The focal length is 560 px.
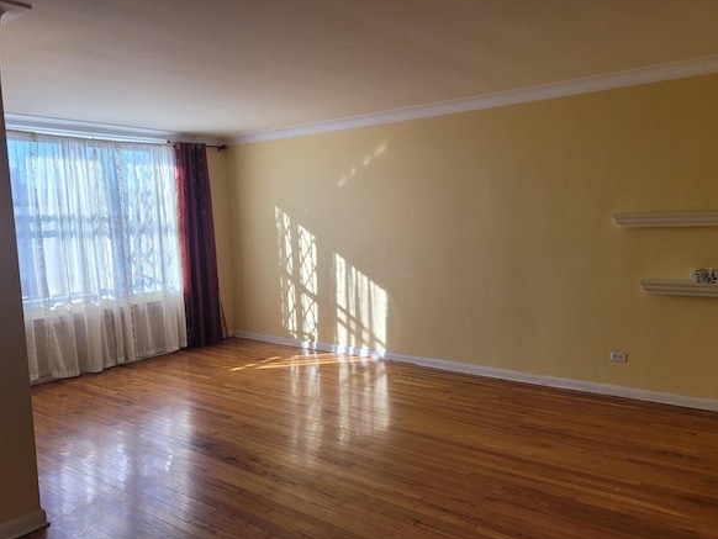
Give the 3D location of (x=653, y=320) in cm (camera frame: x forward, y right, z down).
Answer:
(413, 217, 37)

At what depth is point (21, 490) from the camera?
2.60 meters

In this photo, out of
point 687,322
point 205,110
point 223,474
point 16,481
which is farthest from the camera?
point 205,110

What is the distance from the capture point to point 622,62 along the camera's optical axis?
3771 millimetres

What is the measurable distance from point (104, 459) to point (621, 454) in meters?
3.14

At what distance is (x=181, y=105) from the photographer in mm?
4601

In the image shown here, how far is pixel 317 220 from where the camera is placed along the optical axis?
19.6 ft

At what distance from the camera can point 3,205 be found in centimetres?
251

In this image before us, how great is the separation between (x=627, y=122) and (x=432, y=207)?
67.9 inches

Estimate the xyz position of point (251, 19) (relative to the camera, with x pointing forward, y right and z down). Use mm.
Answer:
(2671, -515, -1193)

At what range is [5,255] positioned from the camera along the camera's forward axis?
252 cm

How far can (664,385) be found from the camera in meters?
4.13

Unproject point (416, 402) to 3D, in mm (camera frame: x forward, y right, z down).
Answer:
(4318, 445, 1034)

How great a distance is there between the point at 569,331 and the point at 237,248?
4021 millimetres

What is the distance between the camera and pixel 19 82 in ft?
12.3

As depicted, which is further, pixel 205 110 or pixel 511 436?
pixel 205 110

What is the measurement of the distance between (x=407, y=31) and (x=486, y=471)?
2439 millimetres

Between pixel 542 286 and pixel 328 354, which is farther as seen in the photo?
pixel 328 354

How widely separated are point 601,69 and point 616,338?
1.98 metres

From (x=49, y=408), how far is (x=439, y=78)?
3927 millimetres

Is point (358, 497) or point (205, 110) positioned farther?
point (205, 110)

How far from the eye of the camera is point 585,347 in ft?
14.6

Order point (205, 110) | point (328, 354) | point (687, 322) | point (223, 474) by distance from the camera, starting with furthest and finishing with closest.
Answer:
point (328, 354) → point (205, 110) → point (687, 322) → point (223, 474)
